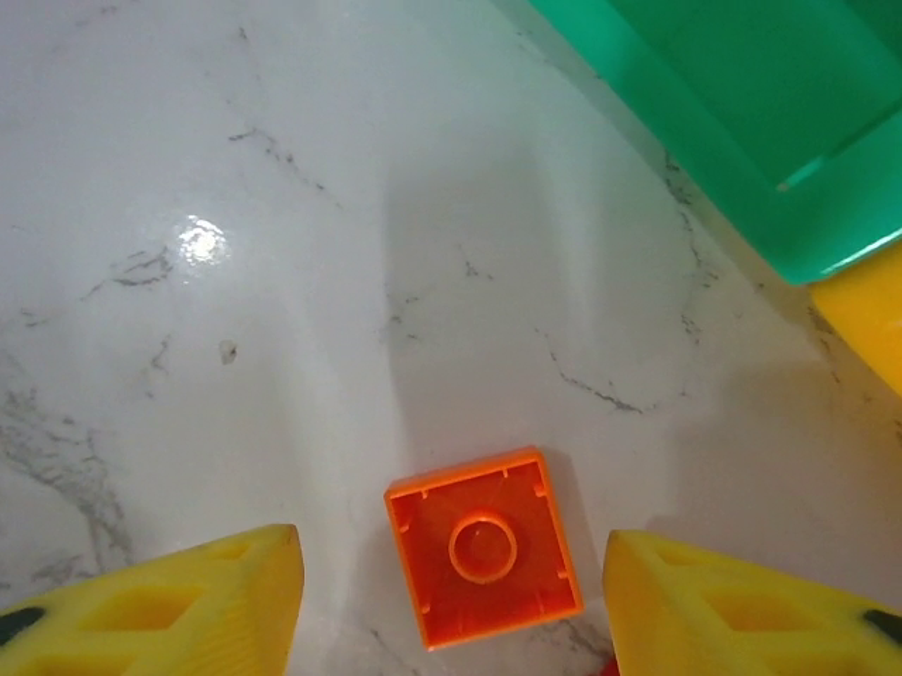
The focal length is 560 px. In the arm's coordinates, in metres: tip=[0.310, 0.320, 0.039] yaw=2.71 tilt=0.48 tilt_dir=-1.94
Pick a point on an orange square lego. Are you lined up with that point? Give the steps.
Orange square lego: pixel (481, 541)
Going straight down, the gripper lands at: (456, 531)
Offset right in the image ~ 0.005 m
Offset up in the image ~ -0.002 m
Image right, in the arm's axes = (cos(yaw), sin(yaw)) = (cos(2.71), sin(2.71)) = (-0.908, 0.418)
Image up, in the arm's axes = (-sin(yaw), cos(yaw)) = (-0.418, -0.908)
Move = offset right * image right + offset up * image up = 0.005 * (-0.908, 0.418) + (-0.002) * (-0.418, -0.908) = (-0.004, 0.004) m
Goal = tip + move = (0.310, 0.320) + (-0.004, 0.004) = (0.306, 0.324) m
Length of the move = sqrt((-0.004)**2 + 0.004**2) = 0.006 m
Lined up (within 0.02 m)? 0.006 < 0.02, so yes
